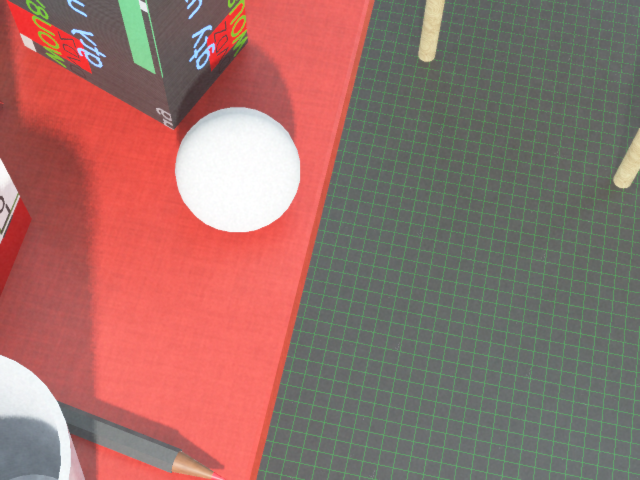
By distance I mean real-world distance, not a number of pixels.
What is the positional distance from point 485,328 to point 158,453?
1077 millimetres

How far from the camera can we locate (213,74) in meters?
0.507

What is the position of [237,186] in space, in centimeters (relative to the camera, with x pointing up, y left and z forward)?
(2.3, 3.5, 43.0)

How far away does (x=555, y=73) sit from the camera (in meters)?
1.655

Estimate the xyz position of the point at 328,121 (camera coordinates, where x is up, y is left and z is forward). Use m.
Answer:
(0.059, -0.004, 0.503)

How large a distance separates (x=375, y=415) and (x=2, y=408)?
1060 millimetres

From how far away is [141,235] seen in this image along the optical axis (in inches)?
18.62

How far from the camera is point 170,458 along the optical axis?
1.360 feet

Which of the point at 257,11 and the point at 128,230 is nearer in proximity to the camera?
the point at 128,230

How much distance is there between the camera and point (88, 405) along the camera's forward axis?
435mm

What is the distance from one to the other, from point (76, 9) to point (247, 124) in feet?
0.321

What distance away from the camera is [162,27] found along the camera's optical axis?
0.437 meters

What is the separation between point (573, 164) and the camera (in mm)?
1575

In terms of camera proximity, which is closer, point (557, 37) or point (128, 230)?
point (128, 230)

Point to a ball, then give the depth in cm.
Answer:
[237,169], 42.8 cm

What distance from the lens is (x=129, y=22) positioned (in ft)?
1.430

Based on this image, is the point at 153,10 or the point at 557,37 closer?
the point at 153,10

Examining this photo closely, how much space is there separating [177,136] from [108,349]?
115 millimetres
